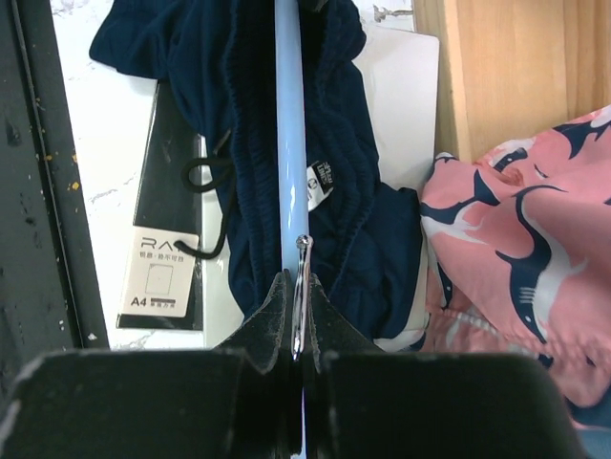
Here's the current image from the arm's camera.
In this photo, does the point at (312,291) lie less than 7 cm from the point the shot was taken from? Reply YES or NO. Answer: NO
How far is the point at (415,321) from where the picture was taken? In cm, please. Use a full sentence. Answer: Seen from the camera, the point at (415,321) lies at a depth of 40.4 cm.
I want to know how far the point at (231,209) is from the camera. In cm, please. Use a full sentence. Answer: The z-distance from the camera to the point at (231,209) is 32.3 cm.
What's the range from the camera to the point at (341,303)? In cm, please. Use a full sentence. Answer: Relative to the camera, the point at (341,303) sits at a depth of 30.7 cm.
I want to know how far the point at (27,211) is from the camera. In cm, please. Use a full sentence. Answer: Along the camera's viewing axis, the point at (27,211) is 31.9 cm out.
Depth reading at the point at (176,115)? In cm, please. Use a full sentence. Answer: The point at (176,115) appears at a camera distance of 33.1 cm.
